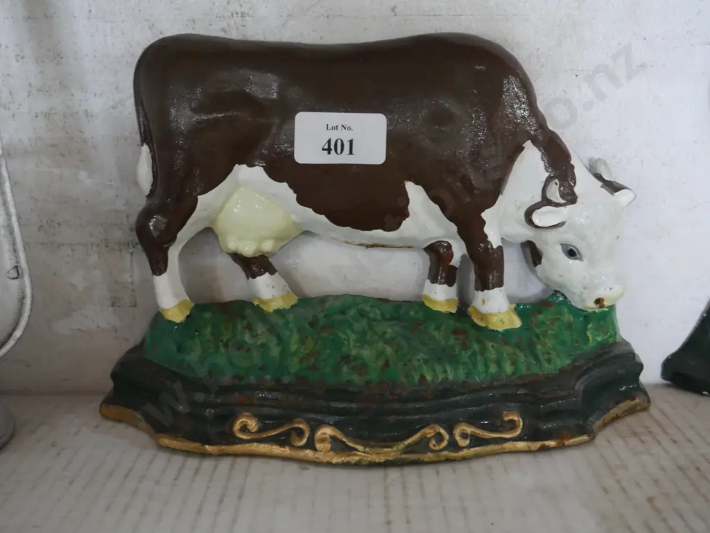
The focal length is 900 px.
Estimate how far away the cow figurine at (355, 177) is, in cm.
39.5
